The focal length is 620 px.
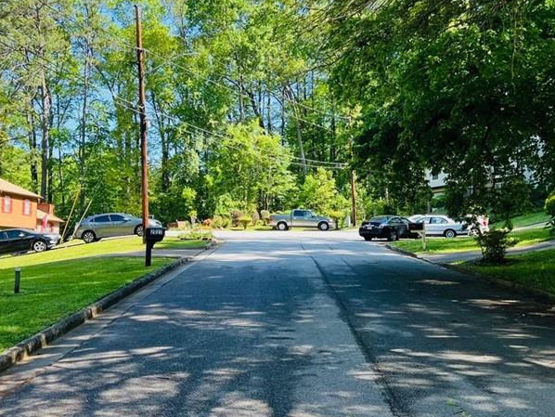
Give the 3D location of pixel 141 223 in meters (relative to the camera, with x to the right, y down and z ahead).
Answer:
(-7.85, 0.84, 35.68)

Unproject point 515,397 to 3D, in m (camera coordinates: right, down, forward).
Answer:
(1.99, 1.58, 5.35)

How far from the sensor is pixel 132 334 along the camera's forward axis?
27.1 ft

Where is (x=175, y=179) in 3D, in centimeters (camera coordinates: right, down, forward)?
(-934, -266, 5668)

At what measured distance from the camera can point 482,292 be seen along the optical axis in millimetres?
12501

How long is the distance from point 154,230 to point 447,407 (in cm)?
1283

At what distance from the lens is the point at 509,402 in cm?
522

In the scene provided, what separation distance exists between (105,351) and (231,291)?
16.9 ft

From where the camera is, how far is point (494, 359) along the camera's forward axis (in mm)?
6712

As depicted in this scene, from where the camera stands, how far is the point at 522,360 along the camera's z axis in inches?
263

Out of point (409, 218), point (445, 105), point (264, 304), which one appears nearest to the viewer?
point (264, 304)

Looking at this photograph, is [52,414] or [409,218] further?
[409,218]

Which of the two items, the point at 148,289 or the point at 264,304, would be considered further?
the point at 148,289

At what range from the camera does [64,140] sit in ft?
185

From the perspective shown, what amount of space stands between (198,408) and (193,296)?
6.72 meters

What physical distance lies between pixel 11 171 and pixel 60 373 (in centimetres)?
5172

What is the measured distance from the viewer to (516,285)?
1287 cm

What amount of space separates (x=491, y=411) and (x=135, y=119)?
175ft

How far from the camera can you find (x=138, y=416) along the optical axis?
4917mm

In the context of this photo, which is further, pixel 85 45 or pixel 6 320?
pixel 85 45

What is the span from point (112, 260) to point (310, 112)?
147 ft

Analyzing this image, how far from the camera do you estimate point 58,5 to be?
49.6m

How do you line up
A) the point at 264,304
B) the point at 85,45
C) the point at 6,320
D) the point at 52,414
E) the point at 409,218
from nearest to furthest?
the point at 52,414 < the point at 6,320 < the point at 264,304 < the point at 409,218 < the point at 85,45
